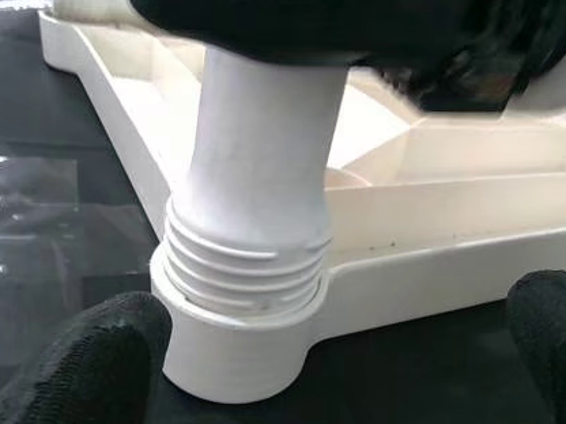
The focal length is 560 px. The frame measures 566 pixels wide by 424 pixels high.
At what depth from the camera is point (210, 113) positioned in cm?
15.0

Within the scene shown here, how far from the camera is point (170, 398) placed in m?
0.187

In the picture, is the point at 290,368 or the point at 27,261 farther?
the point at 27,261

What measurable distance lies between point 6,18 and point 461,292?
0.518m

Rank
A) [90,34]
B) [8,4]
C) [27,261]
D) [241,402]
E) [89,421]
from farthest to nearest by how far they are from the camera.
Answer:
1. [8,4]
2. [90,34]
3. [27,261]
4. [241,402]
5. [89,421]

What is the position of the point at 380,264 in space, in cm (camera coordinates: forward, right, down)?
(20.2, 3.6, 2.0)

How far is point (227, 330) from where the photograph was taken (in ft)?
0.552

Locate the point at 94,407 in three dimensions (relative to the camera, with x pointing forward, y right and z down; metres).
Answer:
(0.069, -0.024, 0.025)

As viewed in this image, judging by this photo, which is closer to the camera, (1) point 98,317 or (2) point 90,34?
(1) point 98,317

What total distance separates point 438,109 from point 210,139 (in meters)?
0.062

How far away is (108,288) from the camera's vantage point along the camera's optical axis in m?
0.235

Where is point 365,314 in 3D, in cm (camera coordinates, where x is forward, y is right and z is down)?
(22.0, 3.3, 4.2)

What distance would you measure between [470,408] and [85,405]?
0.588ft

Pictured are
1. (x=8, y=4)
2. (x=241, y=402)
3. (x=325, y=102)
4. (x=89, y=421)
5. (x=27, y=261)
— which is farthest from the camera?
(x=8, y=4)

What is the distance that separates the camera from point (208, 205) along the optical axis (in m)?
0.158

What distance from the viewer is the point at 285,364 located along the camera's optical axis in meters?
0.187

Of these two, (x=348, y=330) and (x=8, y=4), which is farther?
(x=8, y=4)

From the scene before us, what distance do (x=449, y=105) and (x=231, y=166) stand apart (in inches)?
2.37

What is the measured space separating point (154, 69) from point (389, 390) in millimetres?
325

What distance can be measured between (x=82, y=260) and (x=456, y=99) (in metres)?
0.180

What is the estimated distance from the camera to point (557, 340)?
81 millimetres

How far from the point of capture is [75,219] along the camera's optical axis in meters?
0.274

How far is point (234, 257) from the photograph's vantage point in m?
0.159
